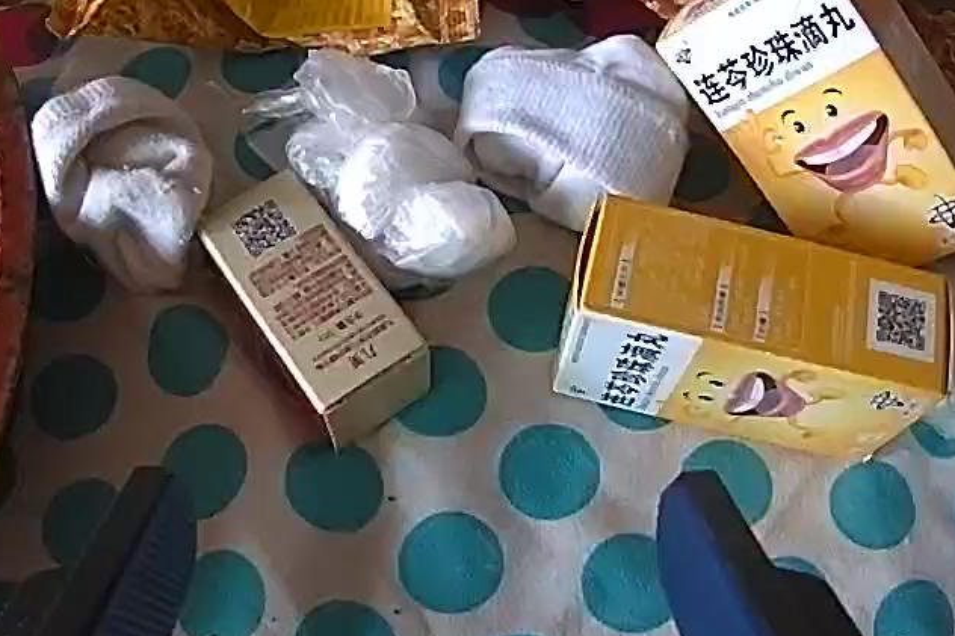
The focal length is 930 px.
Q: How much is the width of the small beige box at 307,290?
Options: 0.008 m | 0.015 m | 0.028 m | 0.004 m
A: 0.028 m
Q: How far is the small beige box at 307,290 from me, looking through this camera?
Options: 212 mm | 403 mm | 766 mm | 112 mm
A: 212 mm
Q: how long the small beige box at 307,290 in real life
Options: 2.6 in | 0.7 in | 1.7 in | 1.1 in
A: 2.6 in
